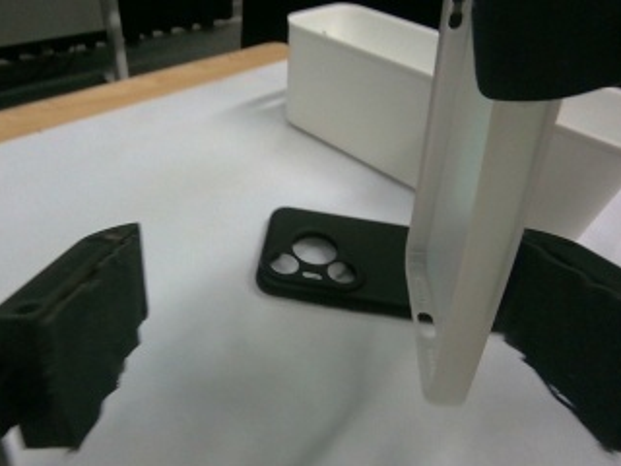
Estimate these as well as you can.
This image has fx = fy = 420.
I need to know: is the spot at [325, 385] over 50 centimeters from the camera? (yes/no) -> No.
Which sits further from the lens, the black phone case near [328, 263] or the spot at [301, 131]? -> spot at [301, 131]
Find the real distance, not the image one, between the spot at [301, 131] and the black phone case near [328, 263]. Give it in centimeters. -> 18.7
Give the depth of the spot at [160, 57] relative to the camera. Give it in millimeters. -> 2075
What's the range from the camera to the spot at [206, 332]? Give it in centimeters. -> 22.8
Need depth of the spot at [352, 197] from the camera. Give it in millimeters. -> 339
